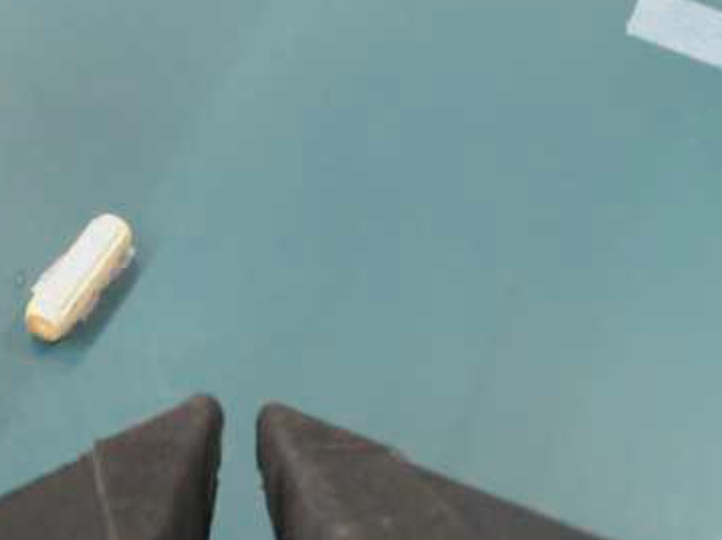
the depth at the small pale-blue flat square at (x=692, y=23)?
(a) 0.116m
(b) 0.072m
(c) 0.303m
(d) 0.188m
c
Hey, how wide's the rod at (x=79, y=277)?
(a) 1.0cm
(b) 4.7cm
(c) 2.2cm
a
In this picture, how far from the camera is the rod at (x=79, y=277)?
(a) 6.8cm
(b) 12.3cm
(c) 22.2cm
c
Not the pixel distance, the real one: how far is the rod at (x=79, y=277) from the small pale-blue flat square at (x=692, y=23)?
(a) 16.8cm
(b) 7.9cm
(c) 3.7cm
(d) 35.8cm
a
